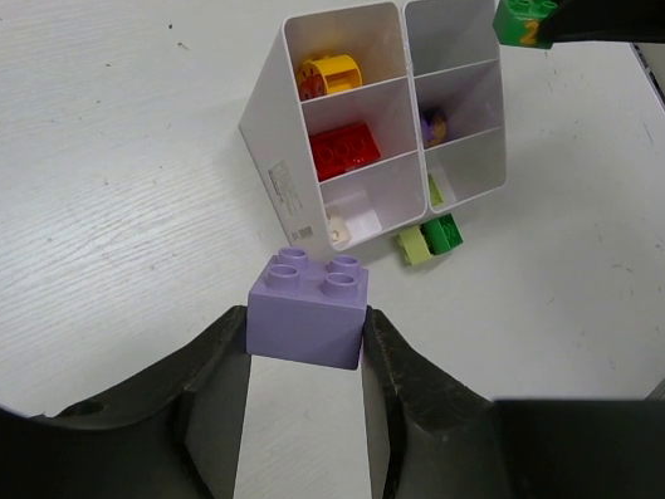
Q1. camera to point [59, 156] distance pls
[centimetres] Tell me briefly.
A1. Seen from the camera, point [59, 156] lies at a depth of 36.5 centimeters.

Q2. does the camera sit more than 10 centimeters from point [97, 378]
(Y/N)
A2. Y

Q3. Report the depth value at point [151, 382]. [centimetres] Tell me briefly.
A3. From the lens, point [151, 382] is about 8.8 centimeters away.

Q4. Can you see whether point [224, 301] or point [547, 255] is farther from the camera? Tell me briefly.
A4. Of point [224, 301] and point [547, 255], the one sitting further away is point [547, 255].

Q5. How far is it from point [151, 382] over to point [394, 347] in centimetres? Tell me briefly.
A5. Point [151, 382] and point [394, 347] are 5.1 centimeters apart.

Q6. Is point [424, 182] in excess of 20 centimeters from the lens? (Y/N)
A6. Y

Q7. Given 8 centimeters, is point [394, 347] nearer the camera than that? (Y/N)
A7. N

